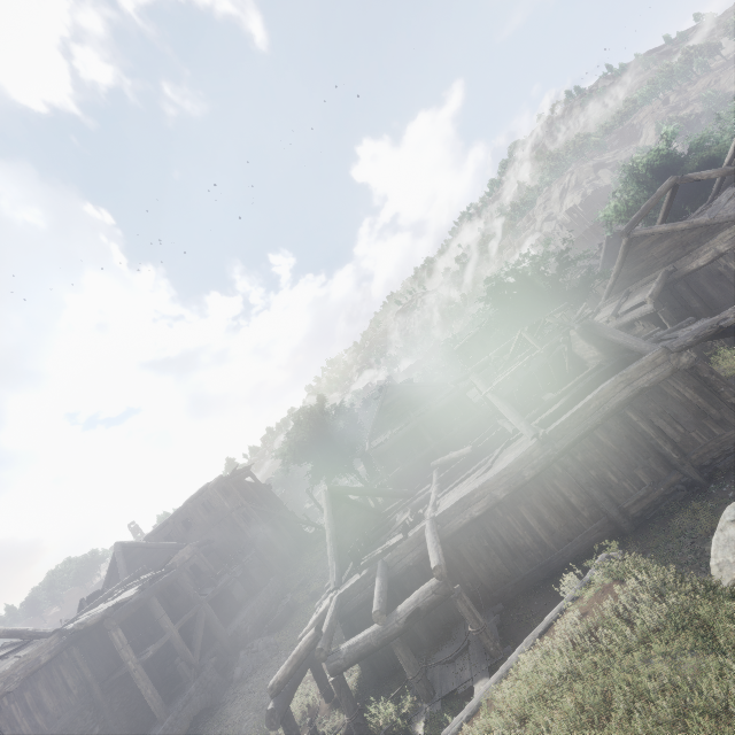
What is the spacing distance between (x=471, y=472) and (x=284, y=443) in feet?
96.2

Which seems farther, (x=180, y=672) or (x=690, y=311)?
(x=690, y=311)

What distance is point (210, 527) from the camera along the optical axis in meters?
30.0

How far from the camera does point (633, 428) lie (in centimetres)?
1134

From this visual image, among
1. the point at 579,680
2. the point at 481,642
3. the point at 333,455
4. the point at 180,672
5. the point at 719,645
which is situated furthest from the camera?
the point at 333,455

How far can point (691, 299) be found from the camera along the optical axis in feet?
59.1

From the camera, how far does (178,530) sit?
30688mm

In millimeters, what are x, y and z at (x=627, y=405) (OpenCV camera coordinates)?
(8096, 1197, 11438)

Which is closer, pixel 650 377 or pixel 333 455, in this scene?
pixel 650 377

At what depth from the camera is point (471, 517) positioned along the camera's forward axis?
12.2 meters

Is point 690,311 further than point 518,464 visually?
Yes

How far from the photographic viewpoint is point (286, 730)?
11.1m

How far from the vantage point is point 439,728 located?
916cm

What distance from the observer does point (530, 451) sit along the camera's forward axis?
12.0 metres

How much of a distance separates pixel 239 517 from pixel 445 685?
24.4 metres

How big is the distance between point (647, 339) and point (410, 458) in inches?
739

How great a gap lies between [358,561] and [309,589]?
44.9ft

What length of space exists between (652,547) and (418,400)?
22602 millimetres

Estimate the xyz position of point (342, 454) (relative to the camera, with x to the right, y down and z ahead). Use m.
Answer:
(-2.82, 9.89, 41.94)

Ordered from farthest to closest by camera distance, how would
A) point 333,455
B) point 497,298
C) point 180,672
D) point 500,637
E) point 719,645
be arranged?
1. point 333,455
2. point 497,298
3. point 180,672
4. point 500,637
5. point 719,645

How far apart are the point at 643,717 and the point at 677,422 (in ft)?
34.3

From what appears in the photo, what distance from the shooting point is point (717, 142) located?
29953mm

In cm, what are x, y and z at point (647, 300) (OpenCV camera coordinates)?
(1355, -326, 1781)
